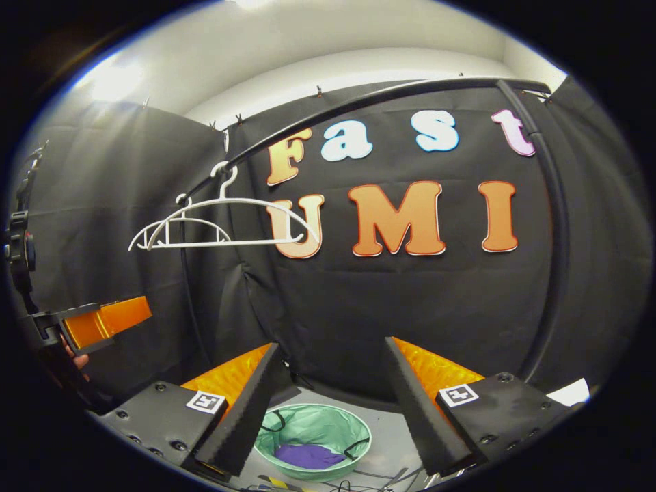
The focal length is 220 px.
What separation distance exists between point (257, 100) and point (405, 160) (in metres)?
1.32

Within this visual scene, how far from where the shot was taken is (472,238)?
704 mm

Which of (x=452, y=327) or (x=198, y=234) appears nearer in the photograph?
(x=452, y=327)

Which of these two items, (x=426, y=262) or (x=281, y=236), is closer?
(x=426, y=262)

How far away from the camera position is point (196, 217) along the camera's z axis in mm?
1055

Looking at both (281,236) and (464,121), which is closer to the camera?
(464,121)

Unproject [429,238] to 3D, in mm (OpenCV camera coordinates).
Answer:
(393, -36, 782)

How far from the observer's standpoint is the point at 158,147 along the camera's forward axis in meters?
0.85

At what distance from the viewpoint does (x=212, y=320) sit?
3.554ft

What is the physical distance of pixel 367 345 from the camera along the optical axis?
3.004 ft

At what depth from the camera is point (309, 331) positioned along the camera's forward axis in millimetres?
1073

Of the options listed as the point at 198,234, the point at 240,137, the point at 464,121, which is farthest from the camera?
the point at 240,137

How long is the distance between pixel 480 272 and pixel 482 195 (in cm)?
33.6

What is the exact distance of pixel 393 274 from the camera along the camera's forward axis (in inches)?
33.73

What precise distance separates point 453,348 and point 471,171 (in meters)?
0.83

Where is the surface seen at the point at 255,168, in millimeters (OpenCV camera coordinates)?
(-435, -537, 1203)

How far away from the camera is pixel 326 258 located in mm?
997

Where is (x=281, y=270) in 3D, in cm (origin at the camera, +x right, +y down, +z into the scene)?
(-24.4, 15.0, 113.3)

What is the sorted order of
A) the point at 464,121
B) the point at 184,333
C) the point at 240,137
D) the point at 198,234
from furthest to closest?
the point at 240,137, the point at 198,234, the point at 184,333, the point at 464,121

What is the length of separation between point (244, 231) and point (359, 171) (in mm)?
750

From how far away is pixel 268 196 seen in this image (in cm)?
115.7

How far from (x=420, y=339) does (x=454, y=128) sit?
1.05 m

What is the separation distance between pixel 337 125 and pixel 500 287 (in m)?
1.12
